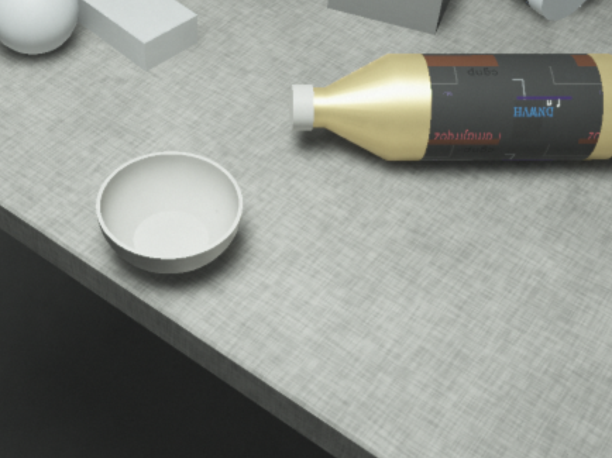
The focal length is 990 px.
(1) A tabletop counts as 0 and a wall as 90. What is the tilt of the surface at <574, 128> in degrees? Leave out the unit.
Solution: 73
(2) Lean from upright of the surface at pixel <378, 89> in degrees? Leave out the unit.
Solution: 53
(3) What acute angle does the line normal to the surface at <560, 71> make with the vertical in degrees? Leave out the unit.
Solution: 8
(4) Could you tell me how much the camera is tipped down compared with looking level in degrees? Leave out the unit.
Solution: 48
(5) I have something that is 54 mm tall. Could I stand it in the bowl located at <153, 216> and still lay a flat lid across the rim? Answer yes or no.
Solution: No
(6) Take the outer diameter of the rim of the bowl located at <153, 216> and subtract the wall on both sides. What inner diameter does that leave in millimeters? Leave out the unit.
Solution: 82
